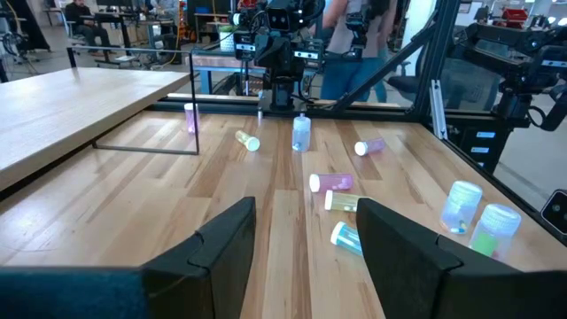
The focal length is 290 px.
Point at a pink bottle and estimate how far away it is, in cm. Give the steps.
Position in the image: (325, 182)
Opposite edges: (309, 182), (352, 182)
Span in pixels = 352 - 309 = 43 px
True span ≈ 6.6 cm
Depth = focal length · true span / span in pixels = 290 · 6.6 / 43 = 44.5 cm
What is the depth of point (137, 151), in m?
0.525
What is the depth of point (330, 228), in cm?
35.2
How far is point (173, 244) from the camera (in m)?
0.316
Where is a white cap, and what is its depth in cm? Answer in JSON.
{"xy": [341, 224], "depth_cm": 32.6}
